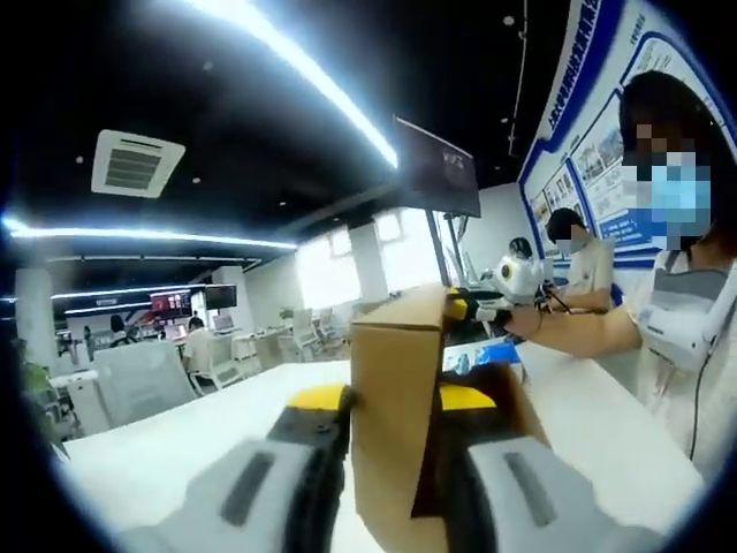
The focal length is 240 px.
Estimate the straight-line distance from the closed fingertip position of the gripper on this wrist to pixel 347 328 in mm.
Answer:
4062

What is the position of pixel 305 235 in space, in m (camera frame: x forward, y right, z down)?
(5.245, -1.826, -1.002)

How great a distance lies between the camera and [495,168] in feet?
12.352

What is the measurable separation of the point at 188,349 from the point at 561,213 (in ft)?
11.298

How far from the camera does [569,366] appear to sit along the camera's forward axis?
37.6cm

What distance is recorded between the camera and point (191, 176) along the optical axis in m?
1.852

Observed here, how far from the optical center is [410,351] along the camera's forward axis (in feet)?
0.317

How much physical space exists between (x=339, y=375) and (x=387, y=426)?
734 millimetres

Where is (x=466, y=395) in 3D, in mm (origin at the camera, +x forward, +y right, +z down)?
(94, 36, 51)

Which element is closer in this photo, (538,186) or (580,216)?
(580,216)

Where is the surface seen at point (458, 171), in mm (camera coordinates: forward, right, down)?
(1008, 338, -503)

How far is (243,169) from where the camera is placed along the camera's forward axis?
2235 millimetres

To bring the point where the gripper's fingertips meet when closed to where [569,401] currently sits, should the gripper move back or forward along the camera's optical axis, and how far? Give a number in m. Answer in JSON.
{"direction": "forward", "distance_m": 0.147}

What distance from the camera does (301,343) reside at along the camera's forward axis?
3232mm

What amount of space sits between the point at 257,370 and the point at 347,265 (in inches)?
110.71

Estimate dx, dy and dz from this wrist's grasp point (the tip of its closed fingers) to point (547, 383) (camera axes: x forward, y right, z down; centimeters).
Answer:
(23.5, 31.4, 14.9)

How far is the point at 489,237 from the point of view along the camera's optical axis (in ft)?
13.856

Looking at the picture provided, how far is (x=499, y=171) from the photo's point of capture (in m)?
3.825

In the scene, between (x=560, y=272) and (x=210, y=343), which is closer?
(x=210, y=343)

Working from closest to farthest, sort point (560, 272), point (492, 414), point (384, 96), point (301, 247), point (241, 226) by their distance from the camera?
point (492, 414) < point (384, 96) < point (560, 272) < point (241, 226) < point (301, 247)

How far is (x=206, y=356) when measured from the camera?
1.871 meters

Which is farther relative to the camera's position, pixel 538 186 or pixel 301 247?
pixel 301 247

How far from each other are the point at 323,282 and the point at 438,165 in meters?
4.696

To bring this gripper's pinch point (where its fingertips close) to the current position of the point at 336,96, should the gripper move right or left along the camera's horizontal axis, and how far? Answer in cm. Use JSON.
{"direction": "left", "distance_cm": 38.1}

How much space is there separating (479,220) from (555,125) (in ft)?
8.668

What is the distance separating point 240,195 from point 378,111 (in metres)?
2.086

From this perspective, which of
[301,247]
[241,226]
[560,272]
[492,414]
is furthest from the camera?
[301,247]
